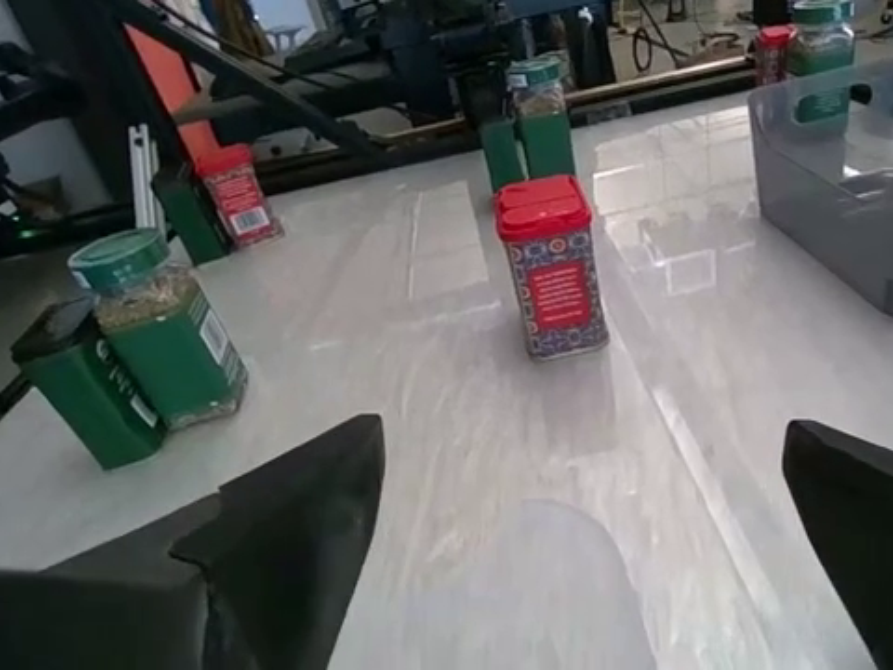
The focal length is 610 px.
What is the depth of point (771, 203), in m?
0.403
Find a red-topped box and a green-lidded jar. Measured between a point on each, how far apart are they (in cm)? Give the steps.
Red-topped box: pixel (544, 211), depth: about 32.4 cm
Green-lidded jar: pixel (155, 315), depth: about 31.7 cm
Gap in the image plane: about 21.2 cm
Depth gap = 32.4 - 31.7 = 0.7 cm
Distance = sqrt(gap in the image plane^2 + depth gap^2) = sqrt(21.2^2 + 0.7^2) = 21.2 cm
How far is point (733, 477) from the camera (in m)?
0.247
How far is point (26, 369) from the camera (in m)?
0.304
